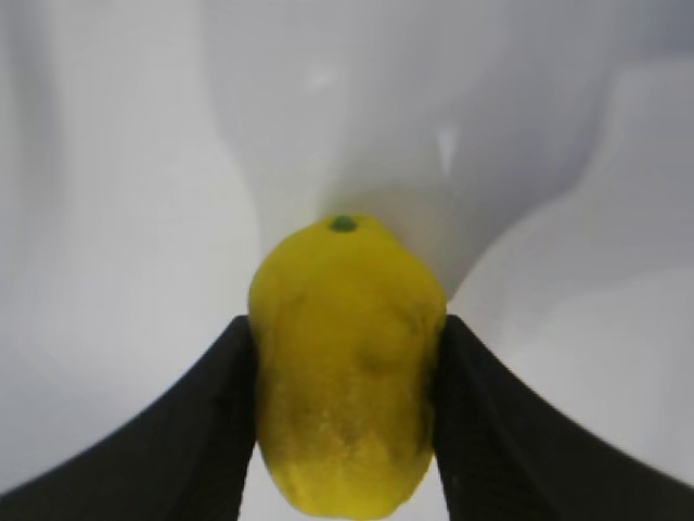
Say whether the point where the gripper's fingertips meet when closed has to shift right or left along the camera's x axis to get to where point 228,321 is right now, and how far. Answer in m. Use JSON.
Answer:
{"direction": "left", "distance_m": 0.034}

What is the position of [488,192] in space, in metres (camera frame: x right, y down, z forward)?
(0.034, -0.012, 0.129)

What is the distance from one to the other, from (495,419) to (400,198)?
67mm

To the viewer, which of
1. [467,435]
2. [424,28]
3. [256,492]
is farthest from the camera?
[256,492]

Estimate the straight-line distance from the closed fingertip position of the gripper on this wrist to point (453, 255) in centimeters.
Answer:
3.9

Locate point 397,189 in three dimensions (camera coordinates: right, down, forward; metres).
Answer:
(0.012, -0.013, 0.133)

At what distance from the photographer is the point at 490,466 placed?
2.95 inches

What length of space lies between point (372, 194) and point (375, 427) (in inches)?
2.26

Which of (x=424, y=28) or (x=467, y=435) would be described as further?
(x=424, y=28)

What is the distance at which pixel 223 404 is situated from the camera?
0.279 feet

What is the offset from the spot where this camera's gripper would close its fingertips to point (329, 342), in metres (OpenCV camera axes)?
(-0.003, -0.006, -0.020)

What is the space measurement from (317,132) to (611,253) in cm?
7.7

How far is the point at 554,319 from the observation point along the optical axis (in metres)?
0.140

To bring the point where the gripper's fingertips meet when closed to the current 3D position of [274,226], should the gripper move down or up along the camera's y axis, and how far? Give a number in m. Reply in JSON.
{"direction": "up", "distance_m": 0.029}

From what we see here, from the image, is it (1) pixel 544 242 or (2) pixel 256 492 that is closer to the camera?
(1) pixel 544 242

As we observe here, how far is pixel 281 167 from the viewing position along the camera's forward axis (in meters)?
0.135

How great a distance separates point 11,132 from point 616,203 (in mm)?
155

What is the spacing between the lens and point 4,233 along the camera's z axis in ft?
0.513

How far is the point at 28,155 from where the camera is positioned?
0.476 ft

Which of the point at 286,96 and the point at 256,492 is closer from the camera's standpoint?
the point at 286,96

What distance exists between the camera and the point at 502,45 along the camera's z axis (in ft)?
0.383

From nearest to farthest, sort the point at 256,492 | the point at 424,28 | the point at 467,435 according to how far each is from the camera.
1. the point at 467,435
2. the point at 424,28
3. the point at 256,492

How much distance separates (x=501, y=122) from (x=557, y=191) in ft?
0.071

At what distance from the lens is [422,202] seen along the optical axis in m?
0.133

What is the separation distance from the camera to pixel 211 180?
0.140 m

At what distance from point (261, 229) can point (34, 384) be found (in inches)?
4.01

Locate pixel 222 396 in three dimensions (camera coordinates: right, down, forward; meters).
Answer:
(-0.020, 0.025, 0.086)
